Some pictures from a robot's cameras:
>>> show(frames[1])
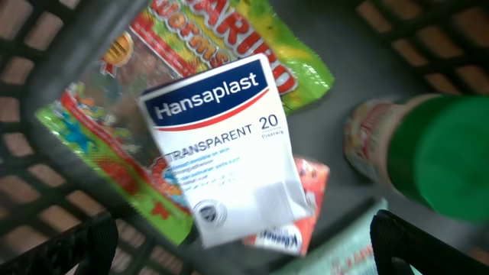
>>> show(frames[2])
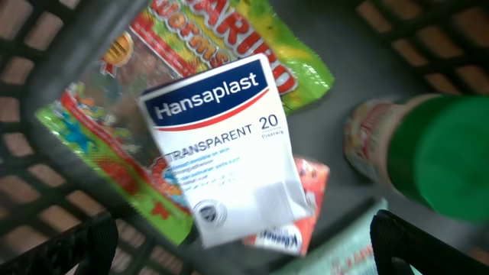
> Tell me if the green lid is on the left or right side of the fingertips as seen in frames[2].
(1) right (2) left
(1)
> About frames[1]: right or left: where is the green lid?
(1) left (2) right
(2)
